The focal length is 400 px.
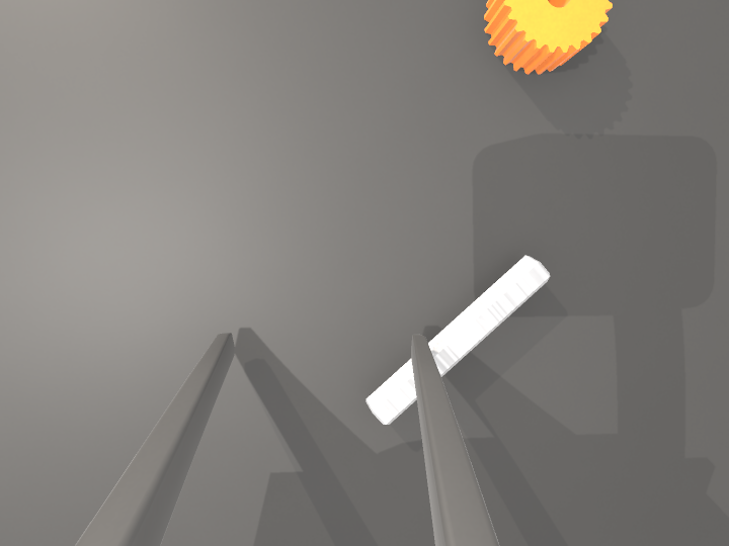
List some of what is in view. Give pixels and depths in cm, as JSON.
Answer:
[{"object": "gear", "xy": [543, 30], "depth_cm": 8.9}]

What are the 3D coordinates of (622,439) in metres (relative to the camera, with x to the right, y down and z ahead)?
(0.070, 0.045, 0.109)

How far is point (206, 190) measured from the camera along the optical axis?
9.6cm

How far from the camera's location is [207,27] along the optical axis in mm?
94

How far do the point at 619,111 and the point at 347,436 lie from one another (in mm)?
109

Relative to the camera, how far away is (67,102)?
0.303 feet

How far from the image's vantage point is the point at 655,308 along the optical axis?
0.353 ft

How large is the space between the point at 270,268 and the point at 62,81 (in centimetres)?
6.4

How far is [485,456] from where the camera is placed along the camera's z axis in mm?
106

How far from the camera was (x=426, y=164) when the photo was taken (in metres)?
0.100

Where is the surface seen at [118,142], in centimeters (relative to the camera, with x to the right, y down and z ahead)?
(-5.8, -3.1, 9.4)

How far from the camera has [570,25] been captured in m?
0.089

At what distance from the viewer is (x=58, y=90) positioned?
0.092 m

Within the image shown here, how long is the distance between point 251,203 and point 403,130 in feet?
0.136

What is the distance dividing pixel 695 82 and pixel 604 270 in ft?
0.178
